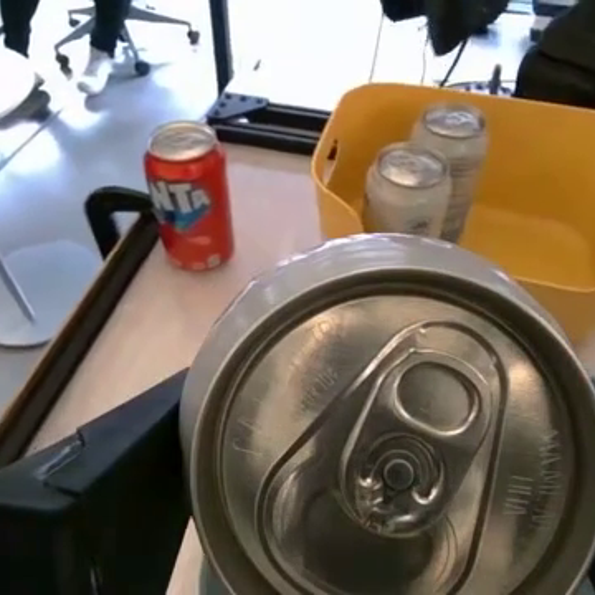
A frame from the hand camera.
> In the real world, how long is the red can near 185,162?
I make the red can near 185,162 about 12.9 cm.
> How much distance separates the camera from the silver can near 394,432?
Its depth is about 7.3 cm.
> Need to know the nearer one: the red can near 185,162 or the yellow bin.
The closer one is the red can.
